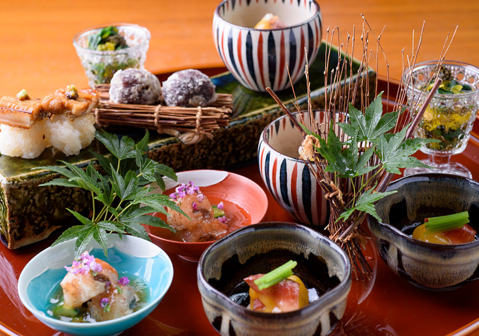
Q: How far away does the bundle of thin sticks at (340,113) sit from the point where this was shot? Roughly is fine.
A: Depth: 51 cm.
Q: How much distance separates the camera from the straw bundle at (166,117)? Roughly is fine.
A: The camera is 57 cm from the straw bundle at (166,117).
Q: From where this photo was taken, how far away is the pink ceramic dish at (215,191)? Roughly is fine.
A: 56 cm or so.
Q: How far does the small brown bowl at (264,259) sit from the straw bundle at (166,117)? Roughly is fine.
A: I get 15 cm.
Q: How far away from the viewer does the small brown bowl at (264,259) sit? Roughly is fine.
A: I'd say 47 cm.
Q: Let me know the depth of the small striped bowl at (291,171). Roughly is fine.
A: 50 cm, roughly.
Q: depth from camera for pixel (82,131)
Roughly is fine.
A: Depth: 55 cm.
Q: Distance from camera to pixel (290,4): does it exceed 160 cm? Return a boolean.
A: false
